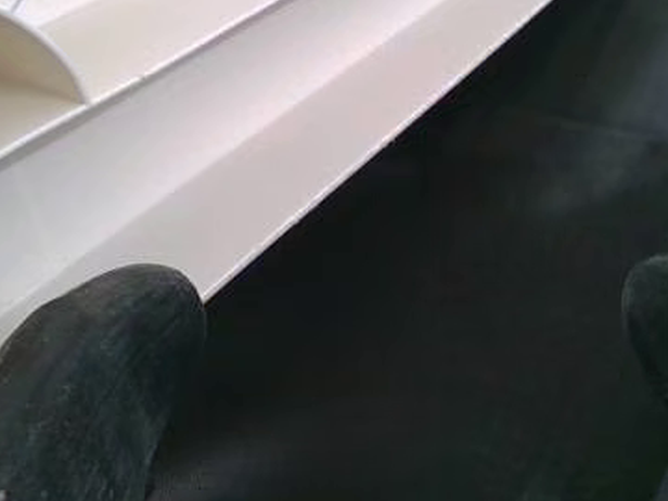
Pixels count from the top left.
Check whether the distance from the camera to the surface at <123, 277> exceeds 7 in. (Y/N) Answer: N
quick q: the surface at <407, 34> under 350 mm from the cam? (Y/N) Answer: Y
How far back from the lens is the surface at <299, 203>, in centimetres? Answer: 15.8 cm
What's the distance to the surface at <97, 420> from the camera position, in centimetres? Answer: 7.2 cm
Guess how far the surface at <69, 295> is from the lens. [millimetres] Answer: 86 mm
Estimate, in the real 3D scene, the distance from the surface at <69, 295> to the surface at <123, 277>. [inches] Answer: 0.3 in
